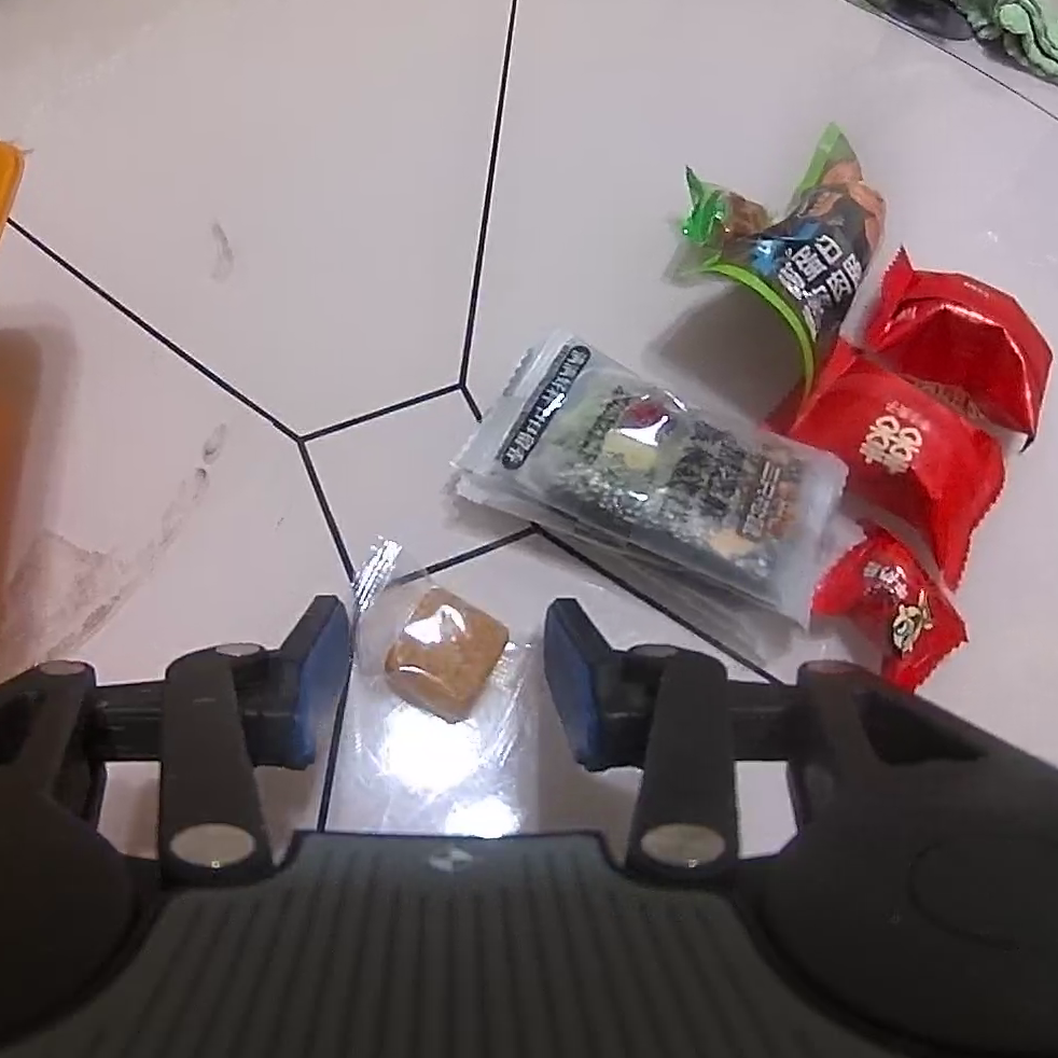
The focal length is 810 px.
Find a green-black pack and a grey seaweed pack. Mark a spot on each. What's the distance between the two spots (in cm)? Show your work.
Green-black pack: at (805, 256), depth ≈ 20.4 cm
Grey seaweed pack: at (649, 477), depth ≈ 17.2 cm
Gap across the image ≈ 8.0 cm
Depth gap = 20.4 - 17.2 = 3.2 cm
Total distance = √(gap across the image² + depth gap²) = √(8.0² + 3.2²) = 8.6 cm
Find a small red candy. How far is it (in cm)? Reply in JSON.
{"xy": [891, 607], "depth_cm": 15.9}
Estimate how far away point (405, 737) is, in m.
0.16
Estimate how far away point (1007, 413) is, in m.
0.19
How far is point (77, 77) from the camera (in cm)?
29.7
